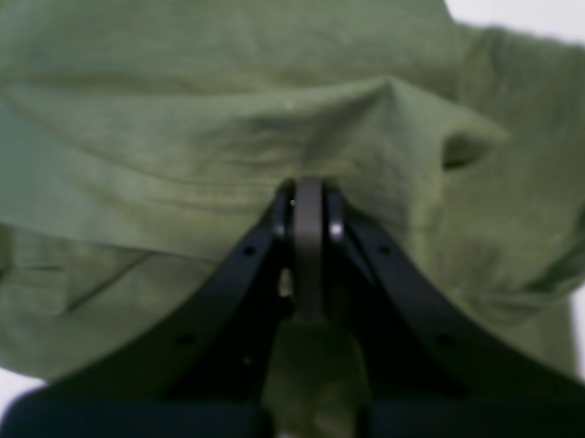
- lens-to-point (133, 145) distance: 13.7cm
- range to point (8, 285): 14.6cm
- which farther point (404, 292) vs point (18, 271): point (18, 271)
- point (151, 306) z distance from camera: 14.1cm
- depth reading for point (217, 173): 13.5cm
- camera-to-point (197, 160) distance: 13.5cm
